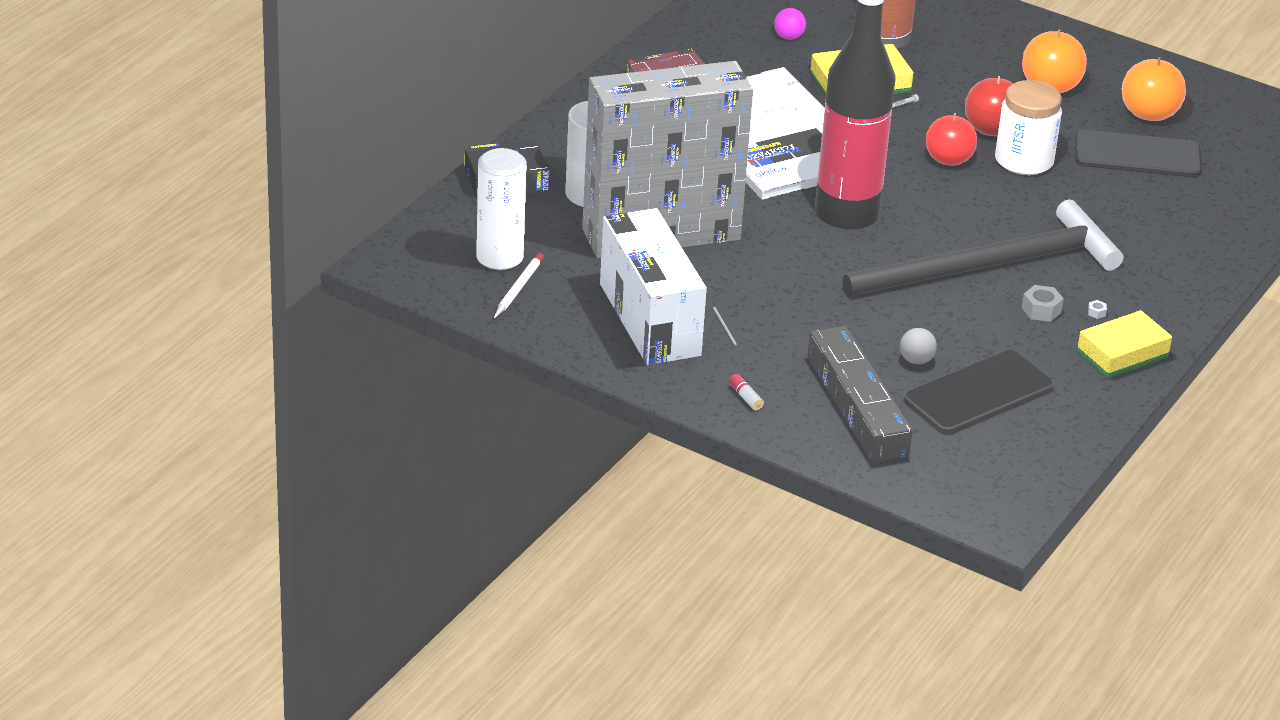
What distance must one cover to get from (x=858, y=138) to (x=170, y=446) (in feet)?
4.52

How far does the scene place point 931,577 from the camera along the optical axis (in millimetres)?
4197

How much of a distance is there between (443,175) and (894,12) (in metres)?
0.62

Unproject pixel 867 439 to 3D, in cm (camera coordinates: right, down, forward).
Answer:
(23.7, 8.3, 313.2)

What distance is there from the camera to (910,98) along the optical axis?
3694 millimetres

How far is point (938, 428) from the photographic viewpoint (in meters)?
3.18

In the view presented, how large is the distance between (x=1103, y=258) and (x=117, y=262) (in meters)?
1.86

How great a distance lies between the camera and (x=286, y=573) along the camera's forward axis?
3649mm

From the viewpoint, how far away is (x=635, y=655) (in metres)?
4.04

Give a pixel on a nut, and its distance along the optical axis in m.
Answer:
(1042,303), 3.339 m

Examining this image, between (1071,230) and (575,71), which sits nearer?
(1071,230)

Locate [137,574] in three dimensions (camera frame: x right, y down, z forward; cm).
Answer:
(-68.9, 29.4, 412.1)

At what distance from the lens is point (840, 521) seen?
4.29 metres

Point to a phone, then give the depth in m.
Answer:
(1137, 153), 3.618 m

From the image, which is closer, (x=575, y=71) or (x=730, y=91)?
(x=730, y=91)

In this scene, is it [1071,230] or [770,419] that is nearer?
[770,419]

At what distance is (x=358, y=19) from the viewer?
3315 millimetres

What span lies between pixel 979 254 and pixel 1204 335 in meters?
0.27

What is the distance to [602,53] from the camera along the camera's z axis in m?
3.85
